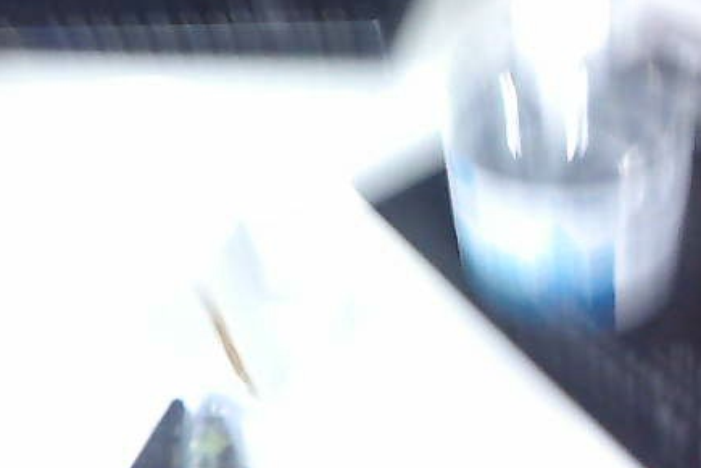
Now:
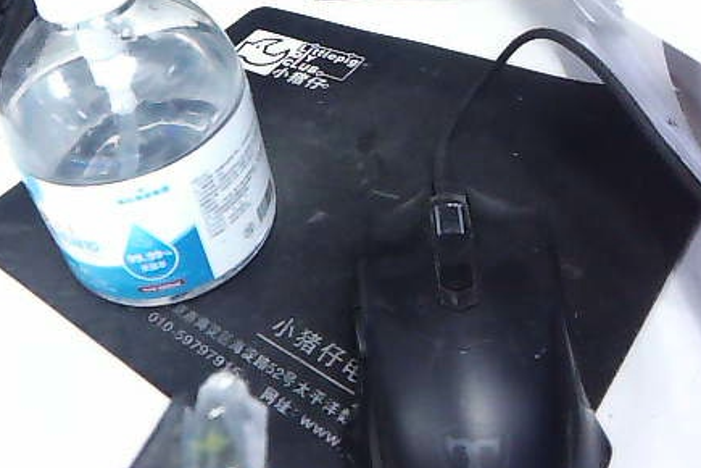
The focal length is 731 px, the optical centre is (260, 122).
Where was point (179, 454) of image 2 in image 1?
on the gripper
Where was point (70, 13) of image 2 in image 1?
[544, 27]
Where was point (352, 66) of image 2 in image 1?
out of view
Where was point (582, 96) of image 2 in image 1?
out of view
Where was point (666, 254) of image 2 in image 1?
out of view
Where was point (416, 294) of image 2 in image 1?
out of view
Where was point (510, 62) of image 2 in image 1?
out of view
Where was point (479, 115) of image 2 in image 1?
out of view
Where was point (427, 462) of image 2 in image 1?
out of view
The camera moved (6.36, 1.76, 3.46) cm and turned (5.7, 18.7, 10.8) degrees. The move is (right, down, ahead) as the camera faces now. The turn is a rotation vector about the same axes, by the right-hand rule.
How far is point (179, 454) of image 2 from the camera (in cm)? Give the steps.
In image 1: it moves with the camera, so can't triangulate
Depth by eye ≈ 8.3 cm
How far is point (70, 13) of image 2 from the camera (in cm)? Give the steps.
In image 1: (544, 27)
Lens distortion: small
Without the rotation = (544, 27) rotated by (-5.7, -18.7, -10.8) degrees = (278, 78)
Shift in x = 278 - 70 = 208 px
Pixels from centre = 278 - 260 = 18 px
Depth = (focal length · move right - pixels from centre · move ahead) / shift = (731 · 6.36 - 18 · 3.46) / 208 = (4649.16 - 62.28) / 208 = 4586.88 / 208 = 22.1 cm
